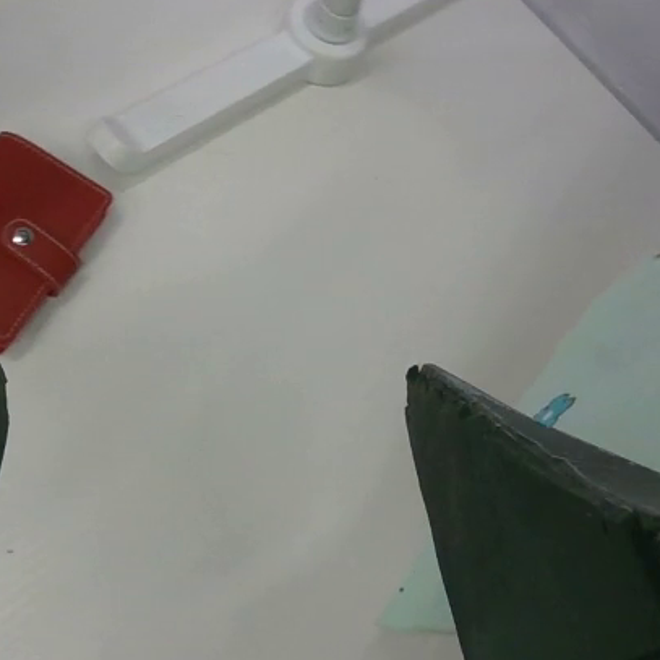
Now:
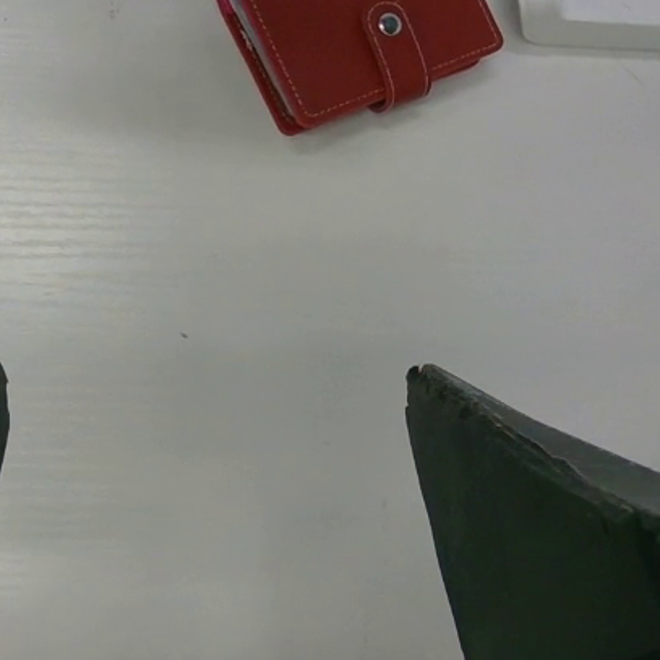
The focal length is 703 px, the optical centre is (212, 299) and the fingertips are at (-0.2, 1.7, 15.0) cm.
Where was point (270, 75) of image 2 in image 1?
out of view
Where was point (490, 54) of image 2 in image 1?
[109, 204]
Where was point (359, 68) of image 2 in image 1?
[19, 280]
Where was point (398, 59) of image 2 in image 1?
[43, 256]
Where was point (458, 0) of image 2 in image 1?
[63, 187]
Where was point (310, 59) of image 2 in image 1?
out of view
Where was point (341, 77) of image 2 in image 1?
[10, 294]
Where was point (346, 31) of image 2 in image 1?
out of view
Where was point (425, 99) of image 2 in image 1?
[84, 265]
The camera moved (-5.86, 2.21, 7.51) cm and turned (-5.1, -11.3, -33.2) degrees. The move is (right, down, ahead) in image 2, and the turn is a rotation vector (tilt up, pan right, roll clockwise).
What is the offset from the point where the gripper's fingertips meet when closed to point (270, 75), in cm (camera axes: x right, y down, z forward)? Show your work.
In image 1: out of view, so can't triangulate
Depth: about 27.9 cm
Right of the camera = (x - centre x) * depth / focal length = (270 - 212) * 27.9 / 703 = 2.3 cm
Down from the camera = (y - centre y) * depth / focal length = (75 - 299) * 27.9 / 703 = -8.9 cm
From the fingertips = (right, down, depth) - fingertips = (2.3, -8.9, 27.9) - (-0.2, 1.7, 15.0) = (2.5, -10.6, 12.9) cm
Would closing now pinch that exact spot? no
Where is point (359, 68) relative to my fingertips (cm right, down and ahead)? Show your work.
In image 1: (19, 280)
Lens distortion: small
Corrected for the turn = (19, 280) rotated by (5.1, 11.3, 33.2) degrees = (212, 159)
Shift in x = 212 - 359 = -147 px
Pixels from centre = 212 - 212 = 0 px
Depth = (focal length * move right - pixels from centre * move ahead) / shift = (703 * (-5.86) - 0 * 7.51) / (-147) = (-4119.58 - 0) / (-147) = -4119.58 / (-147) = 28.0 cm
Right of the camera = (x - centre x) * depth / focal length = (359 - 212) * 28.0 / 703 = 5.9 cm
Down from the camera = (y - centre y) * depth / focal length = (68 - 299) * 28.0 / 703 = -9.2 cm
From the fingertips = (right, down, depth) - fingertips = (5.9, -9.2, 28.0) - (-0.2, 1.7, 15.0) = (6.1, -10.9, 13.0) cm
Would closing now pinch that exact spot? no
